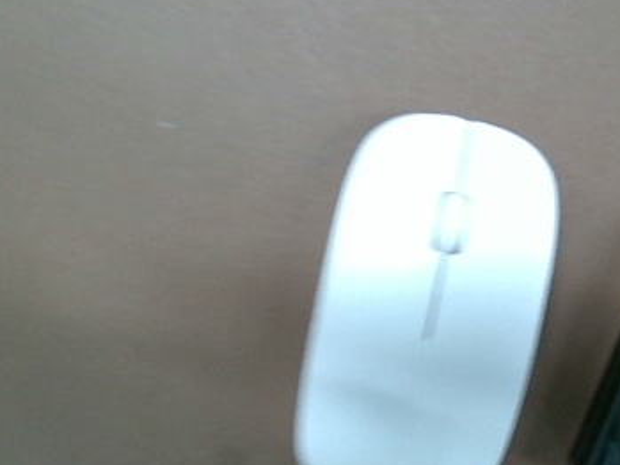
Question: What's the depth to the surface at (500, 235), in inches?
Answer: Approximately 6.8in

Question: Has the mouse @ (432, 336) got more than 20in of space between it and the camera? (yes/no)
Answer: No

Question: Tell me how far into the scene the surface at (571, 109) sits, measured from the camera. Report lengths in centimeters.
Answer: Approximately 18.2cm

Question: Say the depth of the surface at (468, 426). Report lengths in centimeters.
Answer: Approximately 18.2cm

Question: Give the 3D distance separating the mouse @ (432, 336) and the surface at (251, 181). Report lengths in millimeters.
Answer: Approximately 66mm

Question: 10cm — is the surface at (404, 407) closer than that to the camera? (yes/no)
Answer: No

